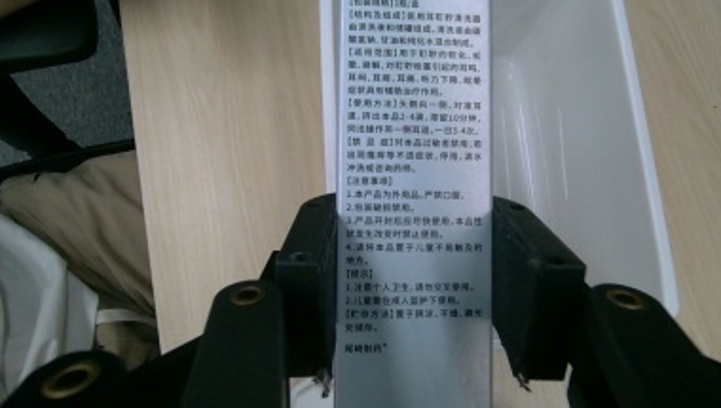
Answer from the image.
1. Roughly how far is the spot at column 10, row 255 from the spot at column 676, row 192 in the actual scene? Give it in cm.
60.4 centimeters
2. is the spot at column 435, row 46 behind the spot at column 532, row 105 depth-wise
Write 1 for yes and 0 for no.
0
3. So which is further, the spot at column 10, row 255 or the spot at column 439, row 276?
The spot at column 10, row 255
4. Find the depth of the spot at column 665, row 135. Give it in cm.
36.2 centimeters
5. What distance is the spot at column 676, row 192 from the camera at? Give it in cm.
35.4 centimeters
